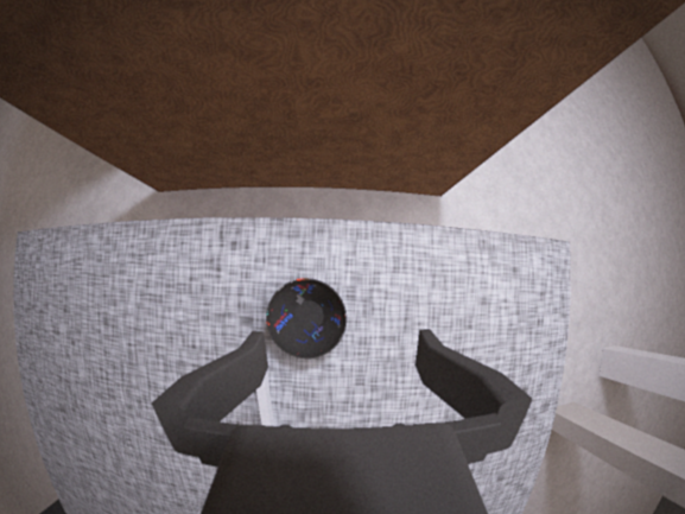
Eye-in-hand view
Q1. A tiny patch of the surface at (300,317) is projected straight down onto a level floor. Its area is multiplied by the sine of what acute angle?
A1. 89°

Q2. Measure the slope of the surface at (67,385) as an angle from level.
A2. 0°

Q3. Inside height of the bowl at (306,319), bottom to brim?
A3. 1.5 inches

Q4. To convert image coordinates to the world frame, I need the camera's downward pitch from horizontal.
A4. 84°

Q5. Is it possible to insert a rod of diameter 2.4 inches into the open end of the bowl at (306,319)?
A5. yes

